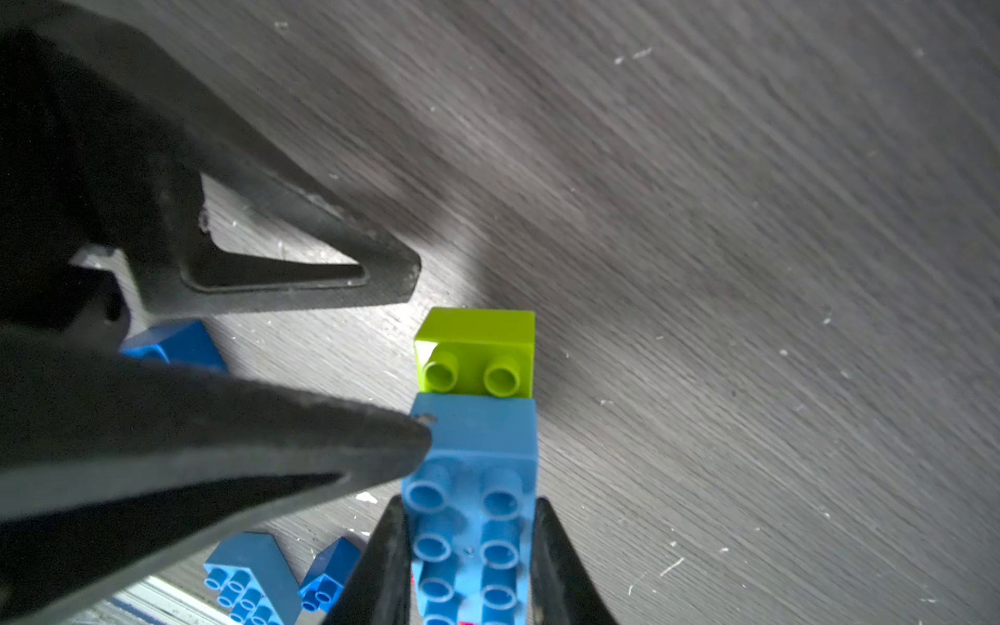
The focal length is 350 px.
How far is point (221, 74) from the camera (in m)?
0.11
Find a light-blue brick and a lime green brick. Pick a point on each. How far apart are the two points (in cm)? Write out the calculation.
Light-blue brick: at (470, 489), depth ≈ 7.5 cm
Lime green brick: at (474, 346), depth ≈ 8.3 cm
Gap across the image ≈ 2.8 cm
Depth gap = 8.3 - 7.5 = 0.8 cm
Distance = sqrt(gap across the image^2 + depth gap^2) = sqrt(2.8^2 + 0.8^2) = 2.9 cm
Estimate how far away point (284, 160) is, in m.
0.08
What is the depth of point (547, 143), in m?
0.10
